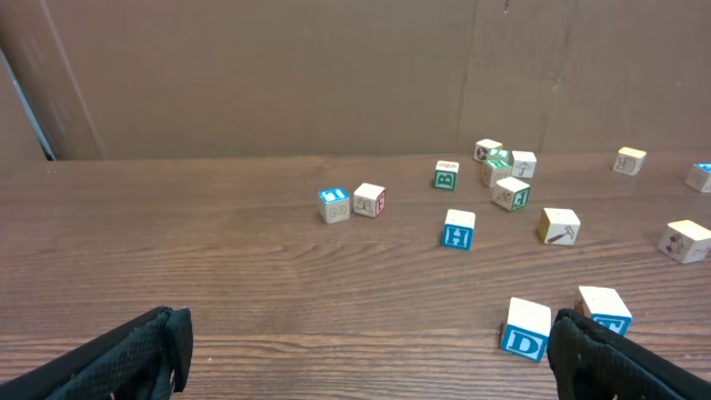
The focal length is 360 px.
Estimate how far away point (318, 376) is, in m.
0.26
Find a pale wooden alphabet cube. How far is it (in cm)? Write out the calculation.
Position in the image: (369, 195)
Edges: (369, 183), (369, 216)
Size in the image = 216 − 183 = 33 px
Real size ≈ 4.1 cm
Distance = focal length × real size ÷ size in the image = 360 × 4.1 ÷ 33 = 44.7 cm
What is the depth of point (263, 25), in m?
0.53
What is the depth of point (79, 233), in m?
0.43
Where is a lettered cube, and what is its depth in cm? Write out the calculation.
Position in the image: (519, 335)
Edges: (520, 356), (534, 302)
Size in the image = √((534 − 520)² + (356 − 302)²) = 56 px
Real size ≈ 4.2 cm
Distance = focal length × real size ÷ size in the image = 360 × 4.2 ÷ 56 = 27.0 cm
